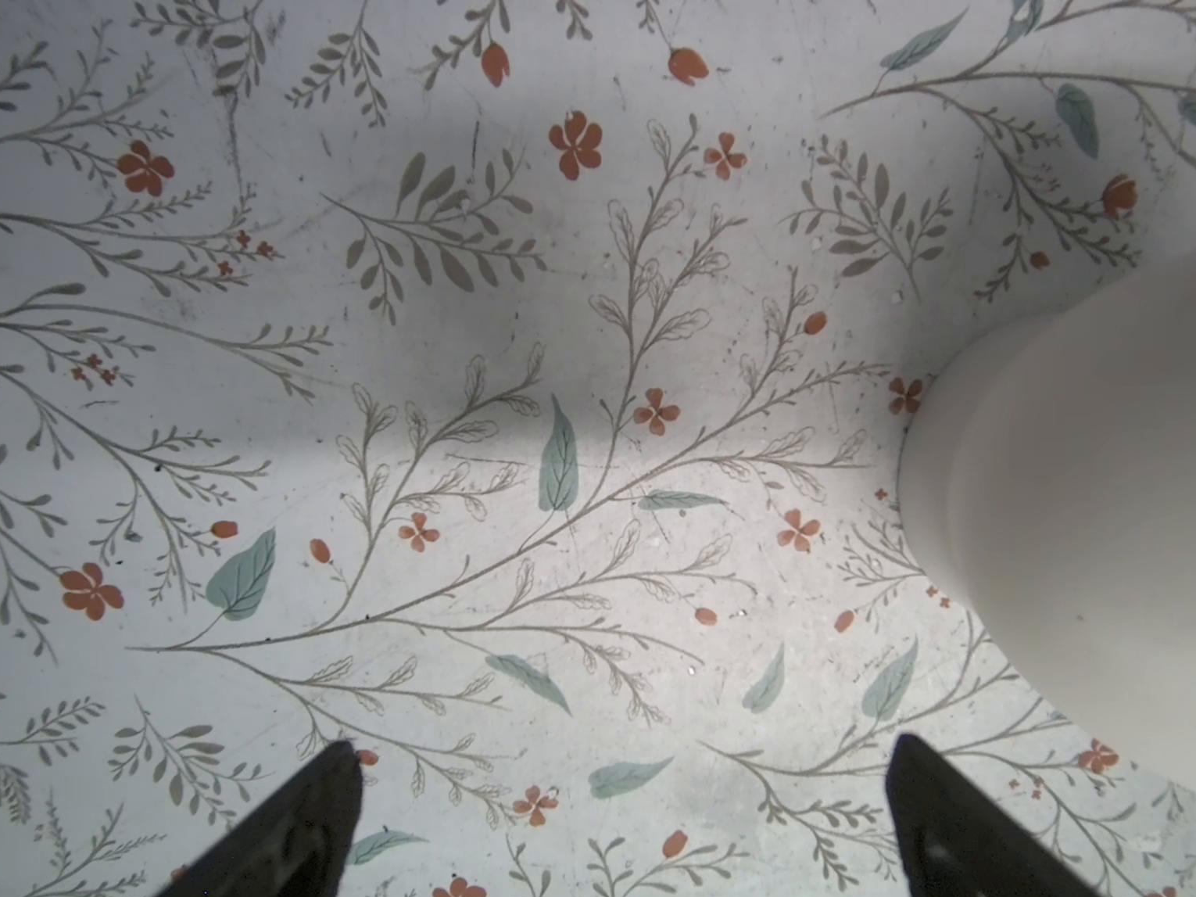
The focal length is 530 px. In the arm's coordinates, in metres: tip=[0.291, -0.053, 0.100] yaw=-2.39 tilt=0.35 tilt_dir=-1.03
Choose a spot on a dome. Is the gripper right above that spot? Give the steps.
Dome: pixel (1165, 529)
Where the gripper would land: (596, 588)
Offset right in the image ≈ 0.097 m
Offset up in the image ≈ 0.039 m
Image right, in the arm's axes = (cos(yaw), sin(yaw)) = (cos(-2.39), sin(-2.39)) = (-0.731, -0.683)
Image up, in the arm's axes = (-sin(yaw), cos(yaw)) = (0.683, -0.731)
Move = offset right * image right + offset up * image up = 0.097 * (-0.731, -0.683) + 0.039 * (0.683, -0.731) = (-0.044, -0.095) m
New position = tip + move = (0.291, -0.053) + (-0.044, -0.095) = (0.247, -0.148) m
Distance to move = sqrt((-0.044)^2 + (-0.095)^2) = 0.105 m
Lined up (within 0.02 m)? 0.105 >= 0.02, so no
